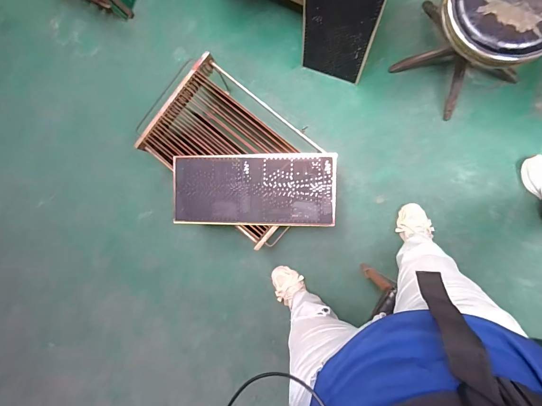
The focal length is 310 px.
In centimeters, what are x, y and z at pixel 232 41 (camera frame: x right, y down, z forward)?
(-14.9, -63.5, 120.3)

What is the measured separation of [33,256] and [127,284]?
44.9 centimetres

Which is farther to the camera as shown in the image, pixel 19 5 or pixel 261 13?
pixel 19 5

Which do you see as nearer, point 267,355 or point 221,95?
point 221,95

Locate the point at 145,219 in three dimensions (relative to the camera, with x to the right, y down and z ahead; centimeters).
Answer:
(-52.6, 6.9, 128.6)

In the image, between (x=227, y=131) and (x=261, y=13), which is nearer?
(x=227, y=131)

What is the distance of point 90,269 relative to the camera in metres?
1.34

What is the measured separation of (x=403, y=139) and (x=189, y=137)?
76.5 centimetres

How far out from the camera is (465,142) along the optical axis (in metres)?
1.10

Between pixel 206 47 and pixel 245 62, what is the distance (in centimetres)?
16.8

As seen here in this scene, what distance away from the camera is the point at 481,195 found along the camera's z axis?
1106 mm

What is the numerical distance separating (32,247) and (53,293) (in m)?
0.22

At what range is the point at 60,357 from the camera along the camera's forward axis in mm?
1362

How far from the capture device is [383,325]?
347 millimetres

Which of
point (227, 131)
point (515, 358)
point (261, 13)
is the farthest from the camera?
point (261, 13)

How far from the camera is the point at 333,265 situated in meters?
1.16

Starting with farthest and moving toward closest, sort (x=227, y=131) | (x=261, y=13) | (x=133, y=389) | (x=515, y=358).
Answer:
1. (x=133, y=389)
2. (x=261, y=13)
3. (x=227, y=131)
4. (x=515, y=358)

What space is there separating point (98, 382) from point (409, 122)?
5.525 ft

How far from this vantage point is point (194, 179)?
40.22 inches

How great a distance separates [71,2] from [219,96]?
0.81m

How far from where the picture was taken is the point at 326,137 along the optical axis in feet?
3.76

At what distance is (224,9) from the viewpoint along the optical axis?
1.21 meters

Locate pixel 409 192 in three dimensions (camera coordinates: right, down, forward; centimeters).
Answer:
(51.3, -3.9, 113.4)
